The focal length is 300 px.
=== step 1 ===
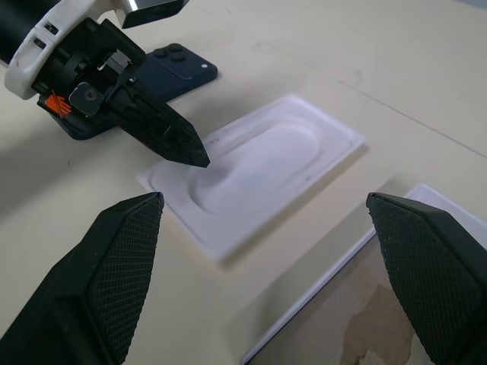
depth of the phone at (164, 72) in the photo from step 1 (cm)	30
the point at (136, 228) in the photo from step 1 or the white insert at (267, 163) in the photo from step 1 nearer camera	point at (136, 228) in the photo from step 1
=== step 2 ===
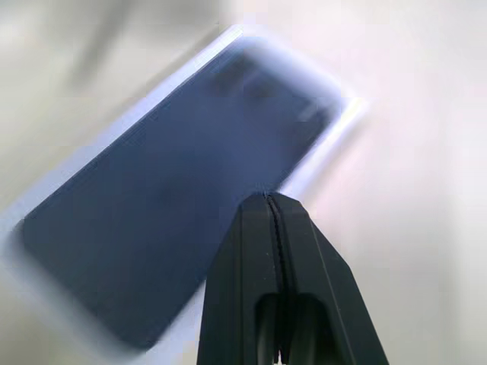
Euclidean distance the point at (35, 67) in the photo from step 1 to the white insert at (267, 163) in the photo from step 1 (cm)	16
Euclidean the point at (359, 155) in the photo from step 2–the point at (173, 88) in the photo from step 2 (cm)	11
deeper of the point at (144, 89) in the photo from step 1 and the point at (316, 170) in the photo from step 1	point at (316, 170) in the photo from step 1
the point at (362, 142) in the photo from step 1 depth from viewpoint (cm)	25
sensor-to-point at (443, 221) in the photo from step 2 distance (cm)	17
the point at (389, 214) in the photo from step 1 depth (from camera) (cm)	9
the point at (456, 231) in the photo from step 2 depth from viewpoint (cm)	17
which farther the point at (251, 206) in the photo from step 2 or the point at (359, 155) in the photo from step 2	point at (359, 155) in the photo from step 2
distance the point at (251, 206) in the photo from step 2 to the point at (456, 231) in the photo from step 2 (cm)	15
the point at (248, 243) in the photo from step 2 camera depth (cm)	7
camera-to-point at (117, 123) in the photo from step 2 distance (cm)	16
